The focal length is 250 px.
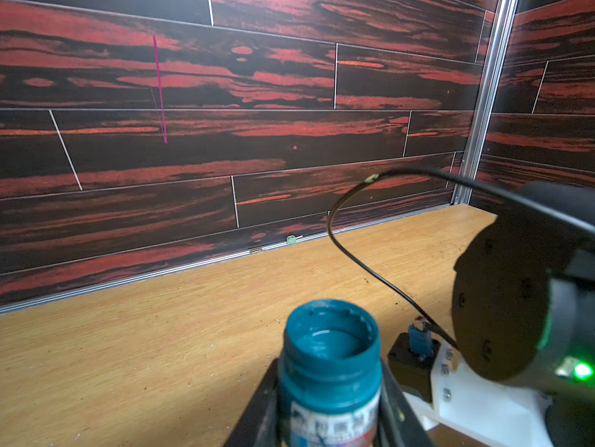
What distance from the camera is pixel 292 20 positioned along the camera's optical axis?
43.4 centimetres

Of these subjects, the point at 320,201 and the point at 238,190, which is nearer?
the point at 238,190

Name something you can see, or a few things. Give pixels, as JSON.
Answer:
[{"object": "paint jar", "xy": [330, 371]}]

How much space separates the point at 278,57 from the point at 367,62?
0.195m

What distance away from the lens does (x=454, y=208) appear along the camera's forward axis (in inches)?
28.69

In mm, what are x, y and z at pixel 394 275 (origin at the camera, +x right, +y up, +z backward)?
(182, -90, -446)

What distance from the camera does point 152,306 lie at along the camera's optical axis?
410 mm

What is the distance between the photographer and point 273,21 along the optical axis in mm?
424

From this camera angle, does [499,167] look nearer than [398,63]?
No

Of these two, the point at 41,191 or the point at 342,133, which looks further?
the point at 342,133

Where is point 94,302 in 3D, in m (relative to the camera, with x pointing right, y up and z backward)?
(-0.314, -0.116, -0.426)

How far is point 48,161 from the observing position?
396 mm

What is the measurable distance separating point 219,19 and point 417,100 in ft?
1.529

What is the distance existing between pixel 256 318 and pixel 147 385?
13.8 centimetres

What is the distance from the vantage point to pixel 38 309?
0.420 meters

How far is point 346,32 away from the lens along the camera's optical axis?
47.5cm

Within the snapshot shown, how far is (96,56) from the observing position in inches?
14.54

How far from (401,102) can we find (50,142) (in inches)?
25.58
